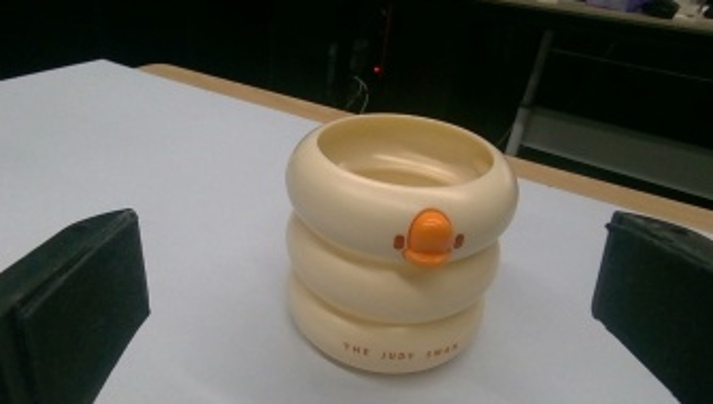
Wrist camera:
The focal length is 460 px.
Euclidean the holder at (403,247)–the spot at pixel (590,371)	13.7 cm
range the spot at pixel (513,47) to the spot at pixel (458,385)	160.0 cm
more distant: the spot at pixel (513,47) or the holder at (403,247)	the spot at pixel (513,47)
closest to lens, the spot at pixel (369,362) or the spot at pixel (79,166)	the spot at pixel (369,362)
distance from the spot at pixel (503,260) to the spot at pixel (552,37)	138.4 cm
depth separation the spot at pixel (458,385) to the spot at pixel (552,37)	125.8 cm
